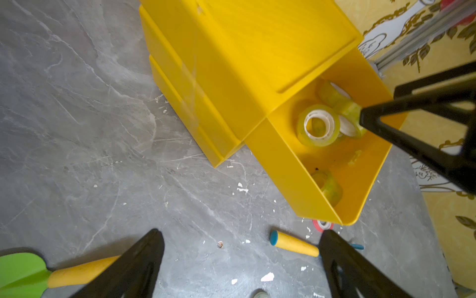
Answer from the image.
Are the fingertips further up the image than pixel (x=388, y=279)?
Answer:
Yes.
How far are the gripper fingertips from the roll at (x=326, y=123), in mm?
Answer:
The roll at (x=326, y=123) is 173 mm away.
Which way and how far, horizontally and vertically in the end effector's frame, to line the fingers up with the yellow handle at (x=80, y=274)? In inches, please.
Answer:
Shift 7.9 in to the left and 5.7 in down.
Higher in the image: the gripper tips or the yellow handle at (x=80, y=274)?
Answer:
In the image, the gripper tips appear higher than the yellow handle at (x=80, y=274).
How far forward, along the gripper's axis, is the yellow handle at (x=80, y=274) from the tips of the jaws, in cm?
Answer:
Close to 5.6 cm.
